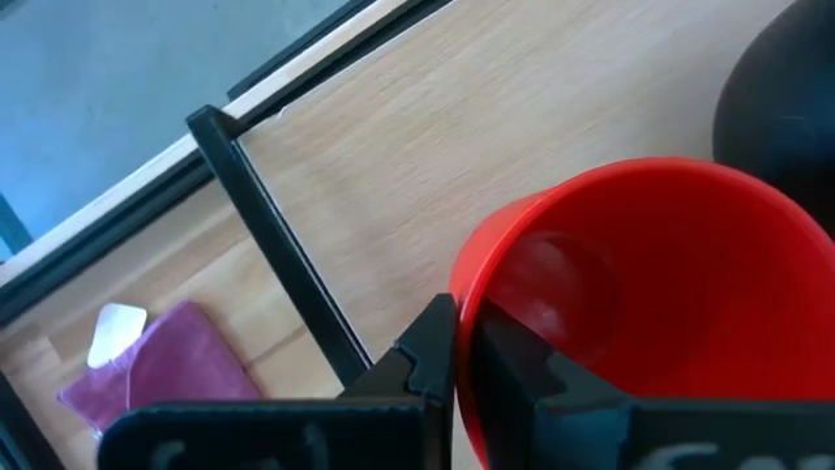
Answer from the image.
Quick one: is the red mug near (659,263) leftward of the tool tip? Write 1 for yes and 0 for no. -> 0
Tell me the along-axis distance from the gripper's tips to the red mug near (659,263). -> 2cm from the fingertips.
